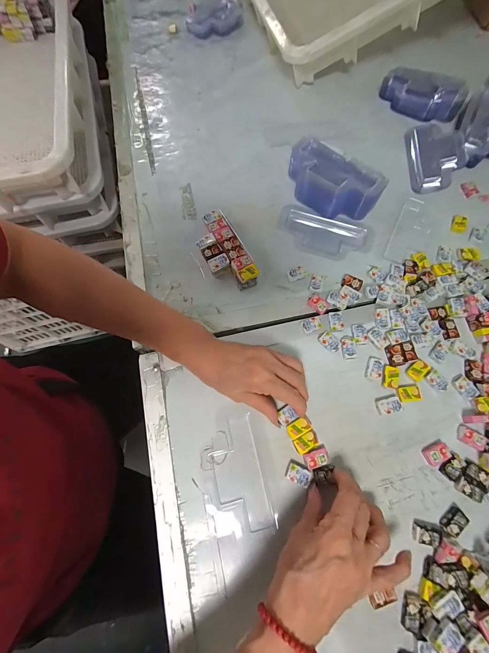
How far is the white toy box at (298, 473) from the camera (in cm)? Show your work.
Opposite edges: (286, 468), (312, 479)
True span: about 3.1 cm
Span in the image = sqrt((312 - 286)^2 + (479 - 468)^2) = 28 px
Focal length: about 290 px
Depth = focal length * true span / span in the image = 290 * 3.1 / 28 = 32.1 cm
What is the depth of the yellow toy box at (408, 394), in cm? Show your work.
Opposite edges: (396, 393), (420, 393)
True span: about 2.9 cm
Span in the image = 420 - 396 = 24 px
Depth = focal length * true span / span in the image = 290 * 2.9 / 24 = 35.0 cm
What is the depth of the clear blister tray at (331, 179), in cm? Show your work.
Opposite edges: (291, 150), (380, 197)
True span: about 14.8 cm
Span in the image = sqrt((380 - 291)^2 + (197 - 150)^2) = 101 px
Depth = focal length * true span / span in the image = 290 * 14.8 / 101 = 42.5 cm
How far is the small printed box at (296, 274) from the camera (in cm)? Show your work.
Opposite edges: (287, 278), (305, 271)
True span: about 2.7 cm
Span in the image = sqrt((305 - 287)^2 + (278 - 271)^2) = 19 px
Depth = focal length * true span / span in the image = 290 * 2.7 / 19 = 41.2 cm
